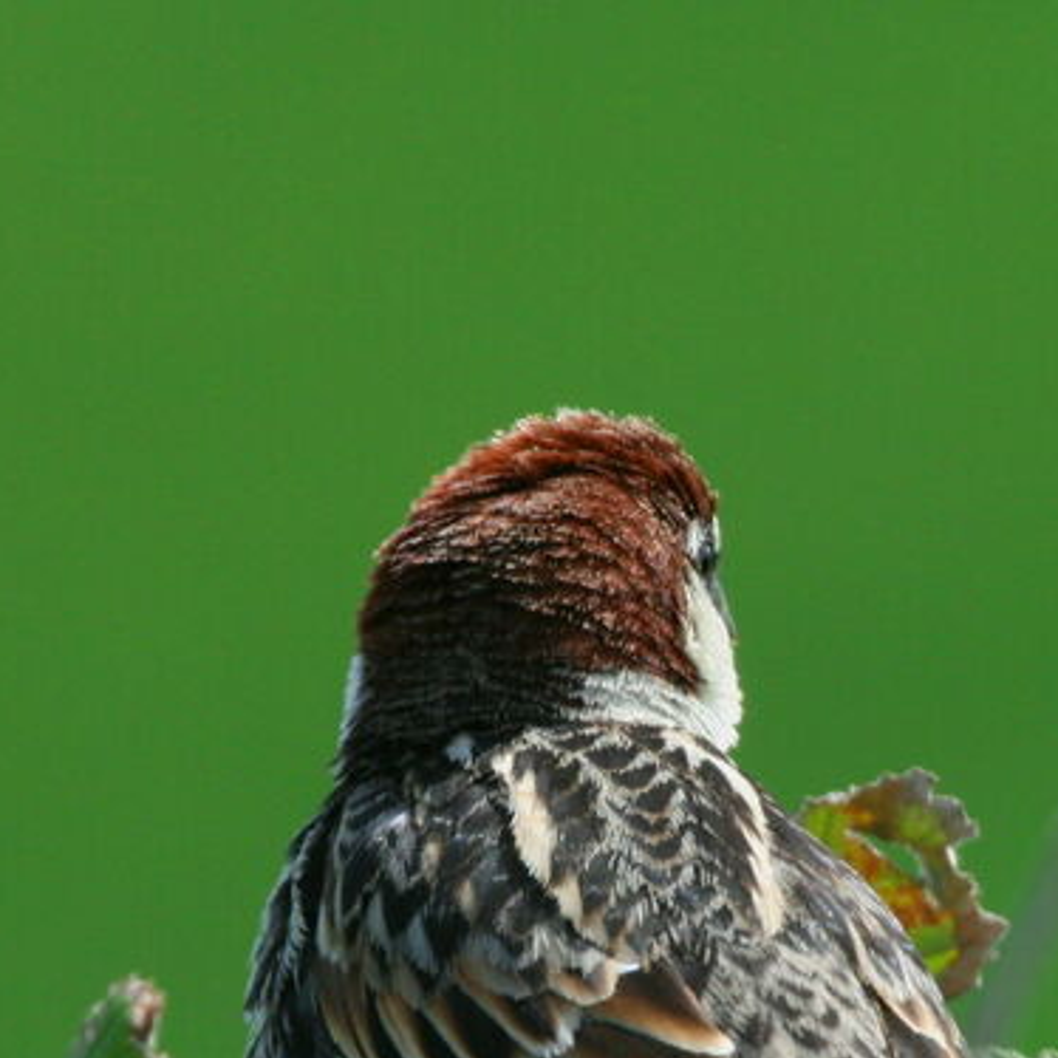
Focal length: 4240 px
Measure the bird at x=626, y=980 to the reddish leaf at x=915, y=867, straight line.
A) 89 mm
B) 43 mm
B) 43 mm
